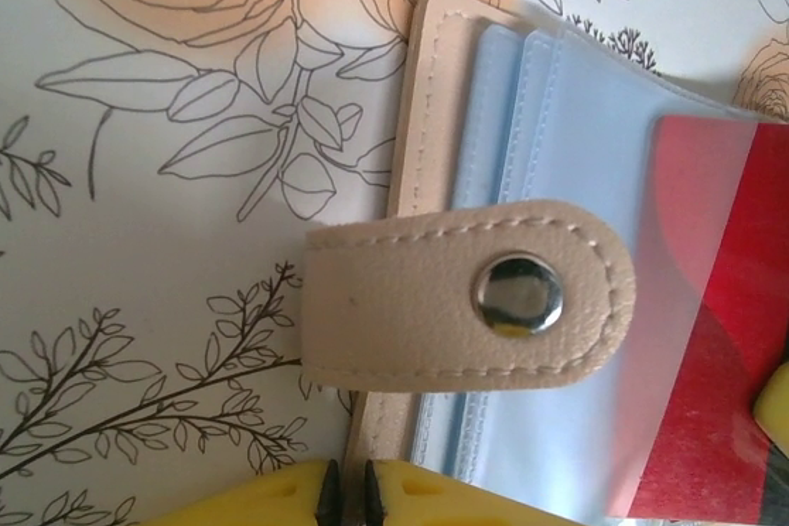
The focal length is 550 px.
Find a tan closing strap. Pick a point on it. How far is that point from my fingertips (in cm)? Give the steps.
Where the fingertips would meet: pixel (352, 483), depth ≈ 9.4 cm
Tan closing strap: pixel (390, 320), depth ≈ 6.3 cm
Ahead = object depth − fingertip depth = 6.3 − 9.4 = -3.1 cm
Right of the fingertips ≈ 0.4 cm
Down from the fingertips ≈ -3.0 cm
Straight-line distance = √(ahead² + right² + down²) = √((-3.1)² + 0.4² + (-3.0)²) = 4.3 cm
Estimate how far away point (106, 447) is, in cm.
7.7
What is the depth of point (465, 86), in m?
0.09
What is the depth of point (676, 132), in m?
0.11
